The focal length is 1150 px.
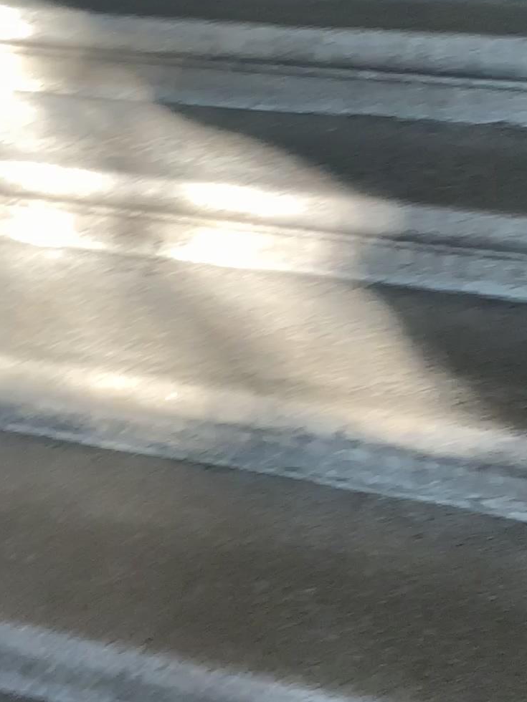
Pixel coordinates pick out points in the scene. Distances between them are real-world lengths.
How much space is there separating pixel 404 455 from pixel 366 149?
472 mm

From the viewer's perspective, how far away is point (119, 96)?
1.85 metres

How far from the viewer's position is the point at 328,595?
1252mm

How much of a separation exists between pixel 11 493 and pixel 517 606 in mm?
600

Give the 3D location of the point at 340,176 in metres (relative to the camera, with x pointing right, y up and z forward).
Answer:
(0.10, 0.24, 1.56)

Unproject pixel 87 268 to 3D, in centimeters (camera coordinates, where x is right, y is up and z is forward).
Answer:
(-25, 12, 162)

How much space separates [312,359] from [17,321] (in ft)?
1.31

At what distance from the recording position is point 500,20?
1821 mm

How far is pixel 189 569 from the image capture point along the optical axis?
1.28m

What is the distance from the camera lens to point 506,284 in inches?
61.9

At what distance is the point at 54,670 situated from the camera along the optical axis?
1.27 m

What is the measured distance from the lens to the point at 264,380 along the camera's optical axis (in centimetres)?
139

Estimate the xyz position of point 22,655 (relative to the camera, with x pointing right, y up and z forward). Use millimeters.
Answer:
(-264, -332, 1263)

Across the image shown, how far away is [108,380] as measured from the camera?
4.66 feet

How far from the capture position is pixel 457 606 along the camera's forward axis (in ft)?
4.07
